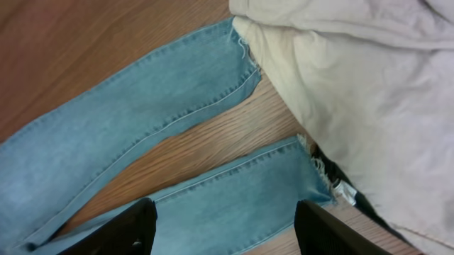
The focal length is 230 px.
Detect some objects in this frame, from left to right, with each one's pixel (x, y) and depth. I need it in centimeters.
blue denim pants: [53, 166], 48.3 cm
black strap: [333, 172], 34.7 cm
white cloth: [371, 81], 30.2 cm

